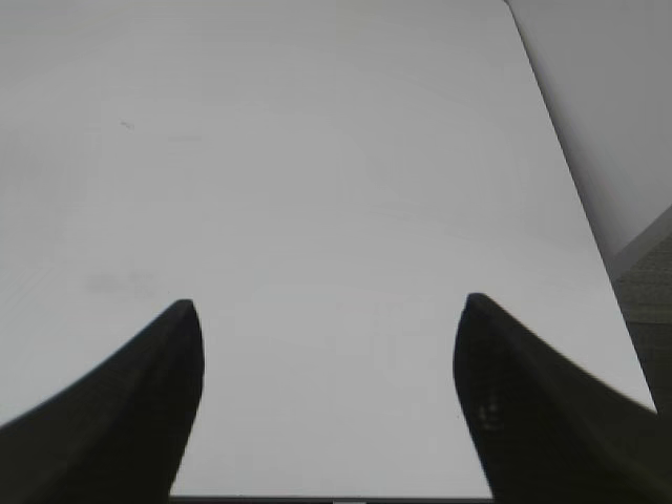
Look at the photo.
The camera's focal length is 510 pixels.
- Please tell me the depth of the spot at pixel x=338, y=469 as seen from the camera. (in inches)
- About 12.1 in from the camera.
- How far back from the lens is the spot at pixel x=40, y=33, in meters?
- 0.499 m or so.
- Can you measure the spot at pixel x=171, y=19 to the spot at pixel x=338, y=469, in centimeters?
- Roughly 46.2 cm in a straight line.
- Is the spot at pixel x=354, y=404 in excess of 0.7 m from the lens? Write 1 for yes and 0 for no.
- 0
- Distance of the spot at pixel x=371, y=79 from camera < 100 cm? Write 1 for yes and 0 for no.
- 1
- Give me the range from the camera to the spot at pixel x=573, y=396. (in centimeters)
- Close to 8.0 cm.
